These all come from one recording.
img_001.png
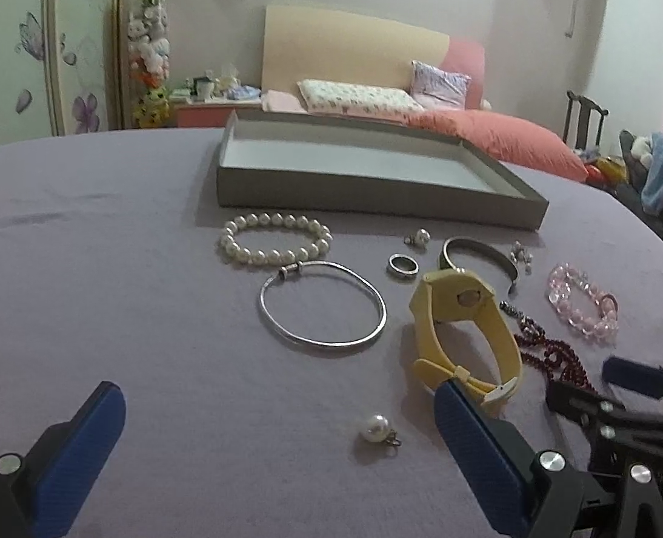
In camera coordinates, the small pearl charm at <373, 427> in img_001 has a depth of 145 mm.
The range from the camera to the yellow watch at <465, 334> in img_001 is 211 mm.
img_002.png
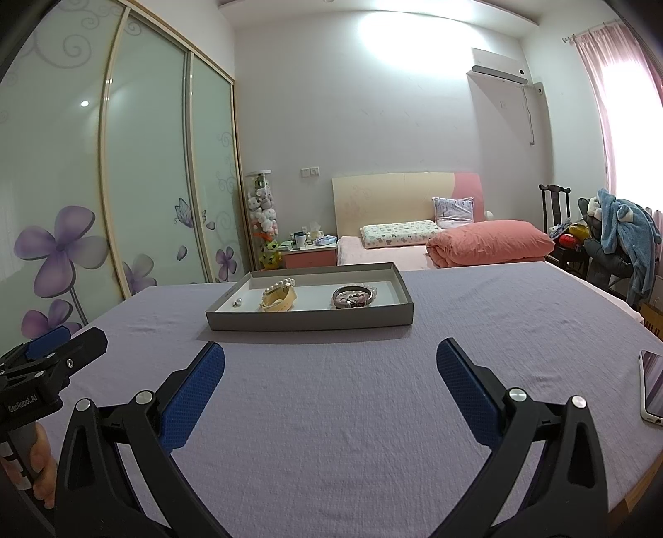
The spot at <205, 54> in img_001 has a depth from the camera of 1838 mm.
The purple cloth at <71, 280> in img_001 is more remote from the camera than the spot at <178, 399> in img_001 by 45 mm.
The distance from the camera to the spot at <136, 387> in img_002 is 238 mm.
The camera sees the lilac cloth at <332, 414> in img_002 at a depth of 212 mm.
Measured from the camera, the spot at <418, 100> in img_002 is 1965 mm away.
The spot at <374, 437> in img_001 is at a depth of 144 mm.
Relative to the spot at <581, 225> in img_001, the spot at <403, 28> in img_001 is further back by 1510 mm.
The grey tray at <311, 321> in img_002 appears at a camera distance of 358 mm.
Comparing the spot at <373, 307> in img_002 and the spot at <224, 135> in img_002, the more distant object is the spot at <224, 135> in img_002.
